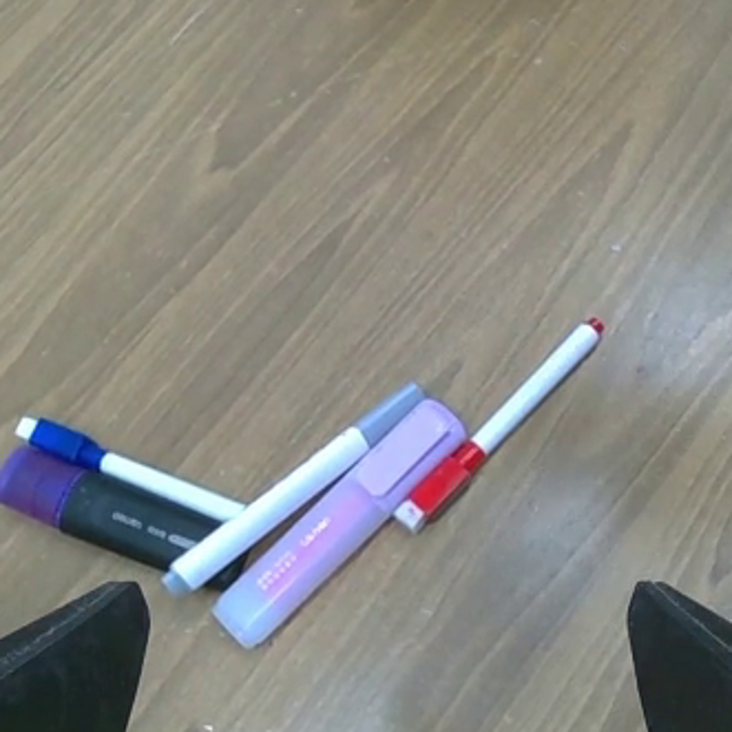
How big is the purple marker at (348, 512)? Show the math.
Physical size: about 11.7 cm
Edges: (229, 632), (450, 411)
Apparent size = sqrt((450 - 229)^2 + (632 - 411)^2) = 313 px
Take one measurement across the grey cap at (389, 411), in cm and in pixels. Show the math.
Physical size: about 2.9 cm
Edges: (363, 434), (419, 387)
Apparent size = sqrt((419 - 363)^2 + (434 - 387)^2) = 73 px
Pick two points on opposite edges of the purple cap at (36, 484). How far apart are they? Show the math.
Physical size: about 2.4 cm
Edges: (24, 512), (48, 457)
Apparent size = sqrt((48 - 24)^2 + (512 - 457)^2) = 60 px
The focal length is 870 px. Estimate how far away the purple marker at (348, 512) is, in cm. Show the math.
Depth = focal length * physical size / apparent size = 870 * 11.7 / 313 = 32.5 cm
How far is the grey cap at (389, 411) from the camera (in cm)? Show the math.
Depth = focal length * physical size / apparent size = 870 * 2.9 / 73 = 34.6 cm
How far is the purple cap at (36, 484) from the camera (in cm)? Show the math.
Depth = focal length * physical size / apparent size = 870 * 2.4 / 60 = 34.8 cm
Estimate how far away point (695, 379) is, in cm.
34.2
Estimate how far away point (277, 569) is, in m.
0.32
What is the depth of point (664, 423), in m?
0.34
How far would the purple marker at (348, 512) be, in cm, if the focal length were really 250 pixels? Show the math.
Depth = focal length * physical size / apparent size = 250 * 11.7 / 313 = 9.3 cm
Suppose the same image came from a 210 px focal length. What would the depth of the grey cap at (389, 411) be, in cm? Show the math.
Depth = focal length * physical size / apparent size = 210 * 2.9 / 73 = 8.3 cm
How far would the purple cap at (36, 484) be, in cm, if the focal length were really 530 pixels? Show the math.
Depth = focal length * physical size / apparent size = 530 * 2.4 / 60 = 21.2 cm
